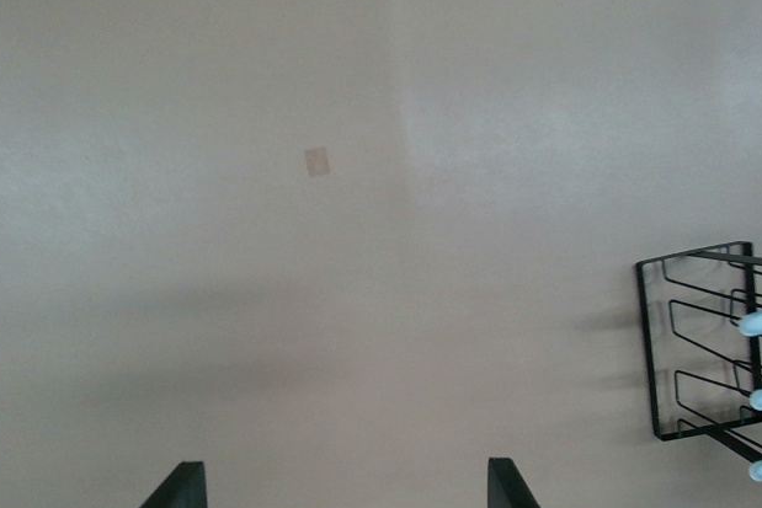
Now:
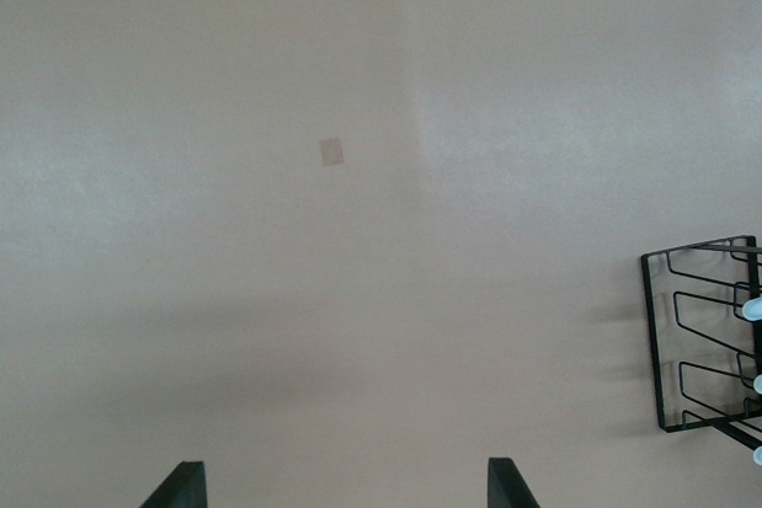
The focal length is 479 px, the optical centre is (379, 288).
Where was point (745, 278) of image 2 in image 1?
[741, 286]
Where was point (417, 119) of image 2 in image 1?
[405, 127]
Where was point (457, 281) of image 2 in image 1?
[448, 291]
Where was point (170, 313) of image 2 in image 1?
[156, 328]
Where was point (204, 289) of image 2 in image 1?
[190, 304]
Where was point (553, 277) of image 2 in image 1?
[546, 286]
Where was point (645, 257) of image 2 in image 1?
[640, 265]
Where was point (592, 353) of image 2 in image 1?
[586, 363]
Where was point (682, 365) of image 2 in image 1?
[678, 374]
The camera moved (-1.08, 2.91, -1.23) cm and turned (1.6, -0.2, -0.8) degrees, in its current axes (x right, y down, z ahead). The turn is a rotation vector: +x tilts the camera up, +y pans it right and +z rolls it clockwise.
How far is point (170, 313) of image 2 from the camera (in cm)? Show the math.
Same point in image 1: (156, 328)
Lens distortion: small
With the camera's turn undone = (156, 328) rotated by (-1.6, 0.2, 0.8) degrees = (157, 338)
Shift in y = 338 − 313 = 25 px
Pixels from centre = 338 − 288 = 50 px
Depth = (focal length × move down − pixels from centre × move ahead) ÷ shift = (479 × 2.91 − 50 × (-1.23)) ÷ 25 = (1393.89 − (-61.5)) ÷ 25 = 1455.39 ÷ 25 = 58.2 cm
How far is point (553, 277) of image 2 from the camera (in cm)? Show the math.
Same point in image 1: (546, 286)
Lens distortion: small
With the camera's turn undone = (546, 286) rotated by (-1.6, 0.2, 0.8) degrees = (548, 302)
Shift in y = 302 − 277 = 25 px
Pixels from centre = 302 − 288 = 14 px
Depth = (focal length × move down − pixels from centre × move ahead) ÷ shift = (479 × 2.91 − 14 × (-1.23)) ÷ 25 = (1393.89 − (-17.22)) ÷ 25 = 1411.11 ÷ 25 = 56.4 cm
